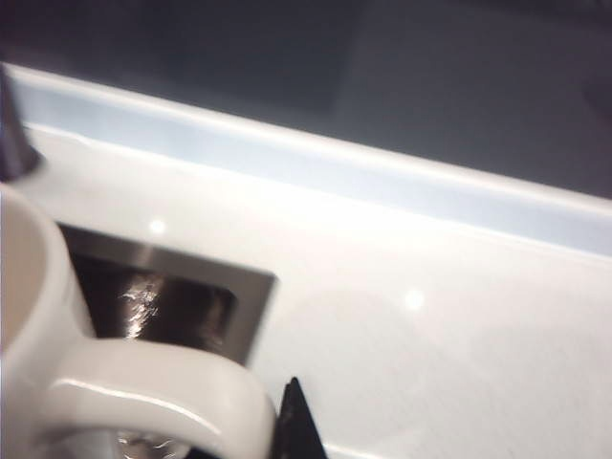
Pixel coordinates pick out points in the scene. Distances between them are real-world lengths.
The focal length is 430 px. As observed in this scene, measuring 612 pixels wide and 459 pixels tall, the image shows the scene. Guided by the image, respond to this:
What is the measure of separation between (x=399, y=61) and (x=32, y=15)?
0.301 meters

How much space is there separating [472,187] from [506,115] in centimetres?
6.3

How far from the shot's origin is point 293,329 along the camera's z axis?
30.7 centimetres

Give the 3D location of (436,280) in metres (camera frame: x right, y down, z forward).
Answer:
(0.103, 0.043, 0.359)

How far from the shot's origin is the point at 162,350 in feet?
0.246

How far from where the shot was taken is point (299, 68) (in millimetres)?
349

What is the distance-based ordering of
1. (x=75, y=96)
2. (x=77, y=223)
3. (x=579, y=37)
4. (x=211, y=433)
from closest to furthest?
(x=211, y=433) → (x=579, y=37) → (x=77, y=223) → (x=75, y=96)

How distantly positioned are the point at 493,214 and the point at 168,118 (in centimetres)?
29.9

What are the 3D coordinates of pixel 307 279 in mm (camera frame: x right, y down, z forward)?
(-3, 41, 341)

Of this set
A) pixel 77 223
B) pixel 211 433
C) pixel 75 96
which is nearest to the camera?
pixel 211 433

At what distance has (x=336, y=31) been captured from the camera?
32.4cm

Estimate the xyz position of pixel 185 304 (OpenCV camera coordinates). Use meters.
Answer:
(-0.088, 0.054, 0.307)

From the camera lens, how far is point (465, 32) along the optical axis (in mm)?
310

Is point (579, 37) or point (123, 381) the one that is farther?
point (579, 37)

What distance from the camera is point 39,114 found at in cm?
40.8

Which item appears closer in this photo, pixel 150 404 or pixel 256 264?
pixel 150 404

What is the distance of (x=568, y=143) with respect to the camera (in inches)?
13.86

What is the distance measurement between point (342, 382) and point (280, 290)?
83 millimetres

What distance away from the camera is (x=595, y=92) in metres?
0.321

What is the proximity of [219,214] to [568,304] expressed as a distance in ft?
0.990

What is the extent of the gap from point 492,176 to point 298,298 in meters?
0.201

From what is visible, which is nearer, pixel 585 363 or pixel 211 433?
pixel 211 433

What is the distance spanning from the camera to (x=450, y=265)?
0.373 metres
